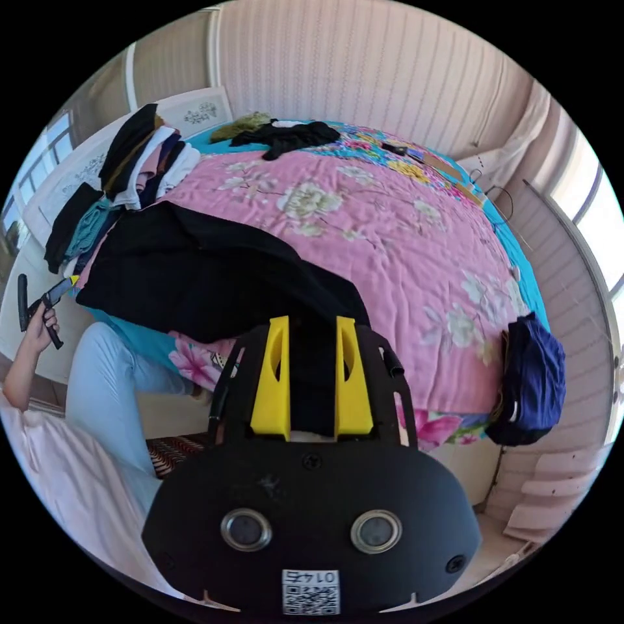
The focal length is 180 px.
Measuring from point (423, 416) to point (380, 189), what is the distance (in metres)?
0.538

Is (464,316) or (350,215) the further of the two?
(350,215)

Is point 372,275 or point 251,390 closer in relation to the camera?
point 251,390

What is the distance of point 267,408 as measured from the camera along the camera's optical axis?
6.5cm

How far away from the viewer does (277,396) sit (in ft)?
0.227

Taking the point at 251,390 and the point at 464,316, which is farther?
the point at 464,316

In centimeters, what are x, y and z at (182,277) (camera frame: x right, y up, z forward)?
(-21.8, 6.9, 25.5)

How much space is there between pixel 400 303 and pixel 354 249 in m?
0.123

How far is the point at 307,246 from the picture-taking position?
0.303 metres

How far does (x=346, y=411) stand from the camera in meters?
0.064

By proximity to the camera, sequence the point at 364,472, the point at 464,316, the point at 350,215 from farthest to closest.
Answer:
1. the point at 350,215
2. the point at 464,316
3. the point at 364,472

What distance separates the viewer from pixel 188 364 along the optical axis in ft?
0.823

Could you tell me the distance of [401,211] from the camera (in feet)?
1.243

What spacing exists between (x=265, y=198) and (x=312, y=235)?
19.2 centimetres

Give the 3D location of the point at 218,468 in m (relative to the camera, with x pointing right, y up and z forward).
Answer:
(-0.028, -0.045, 0.039)

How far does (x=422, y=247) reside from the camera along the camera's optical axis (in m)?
0.328

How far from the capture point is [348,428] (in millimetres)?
58

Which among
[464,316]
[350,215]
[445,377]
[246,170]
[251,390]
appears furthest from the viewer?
[246,170]

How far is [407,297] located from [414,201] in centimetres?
35.6

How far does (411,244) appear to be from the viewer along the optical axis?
12.91 inches

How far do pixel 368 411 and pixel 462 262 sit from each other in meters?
0.452

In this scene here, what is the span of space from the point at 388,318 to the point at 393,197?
14.85 inches

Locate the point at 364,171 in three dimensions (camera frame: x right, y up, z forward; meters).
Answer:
(0.163, 0.465, 0.456)
